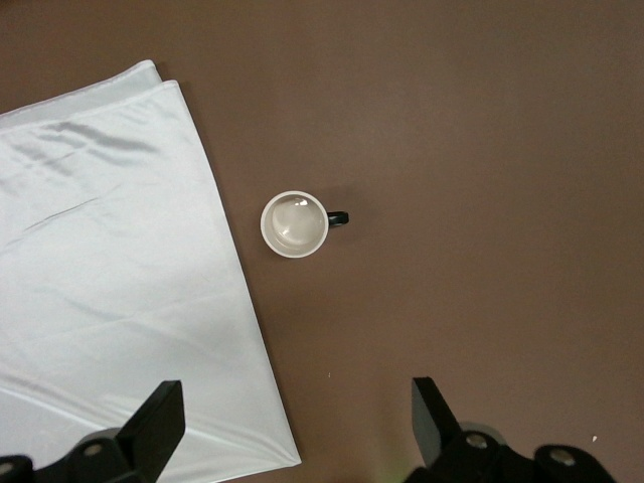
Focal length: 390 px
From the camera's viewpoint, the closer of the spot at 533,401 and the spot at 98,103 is the spot at 98,103.
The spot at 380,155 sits 0.618 meters from the camera.
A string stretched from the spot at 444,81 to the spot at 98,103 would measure 0.536 meters.
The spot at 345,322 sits 0.662 meters from the camera.
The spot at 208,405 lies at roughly 0.678 meters from the camera.
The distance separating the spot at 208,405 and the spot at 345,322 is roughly 0.281 meters.
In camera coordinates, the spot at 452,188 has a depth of 0.626 meters.
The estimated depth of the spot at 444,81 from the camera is 0.599 meters.
